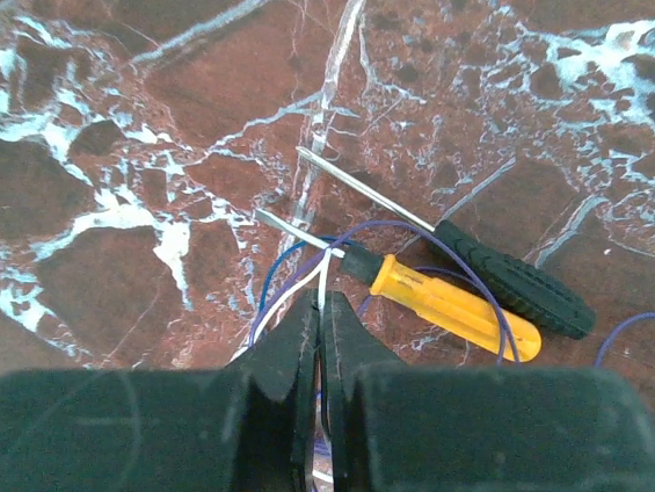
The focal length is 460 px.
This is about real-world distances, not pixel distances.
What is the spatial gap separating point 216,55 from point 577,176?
0.18 metres

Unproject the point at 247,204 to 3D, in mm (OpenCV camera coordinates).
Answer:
(-37, -19, 212)

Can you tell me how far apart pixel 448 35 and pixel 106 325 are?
21.0 centimetres

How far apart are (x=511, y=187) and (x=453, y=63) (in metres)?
0.06

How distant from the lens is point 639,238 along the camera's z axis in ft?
0.64

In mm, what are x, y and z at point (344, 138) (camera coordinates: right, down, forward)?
(8, -50, 211)

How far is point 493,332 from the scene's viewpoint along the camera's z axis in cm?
18.4

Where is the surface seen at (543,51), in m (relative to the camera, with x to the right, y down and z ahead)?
(0.099, -0.089, 0.206)

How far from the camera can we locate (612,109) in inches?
7.91

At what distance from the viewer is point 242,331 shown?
0.683ft

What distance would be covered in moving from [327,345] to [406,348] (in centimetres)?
11.4

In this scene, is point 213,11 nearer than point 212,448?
No

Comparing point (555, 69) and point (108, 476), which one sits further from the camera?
point (555, 69)

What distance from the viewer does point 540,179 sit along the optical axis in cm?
20.2

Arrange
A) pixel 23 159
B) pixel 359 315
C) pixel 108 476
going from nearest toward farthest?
pixel 108 476, pixel 359 315, pixel 23 159

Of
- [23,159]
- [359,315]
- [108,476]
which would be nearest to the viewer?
[108,476]

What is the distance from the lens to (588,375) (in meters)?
0.03

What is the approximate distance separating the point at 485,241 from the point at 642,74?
4.06 inches

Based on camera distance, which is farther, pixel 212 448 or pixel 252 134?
pixel 252 134

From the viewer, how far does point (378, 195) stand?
20.3 centimetres

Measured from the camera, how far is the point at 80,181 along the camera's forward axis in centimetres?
22.0

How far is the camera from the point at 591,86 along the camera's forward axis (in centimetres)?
20.3

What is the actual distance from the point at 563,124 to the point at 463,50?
57mm
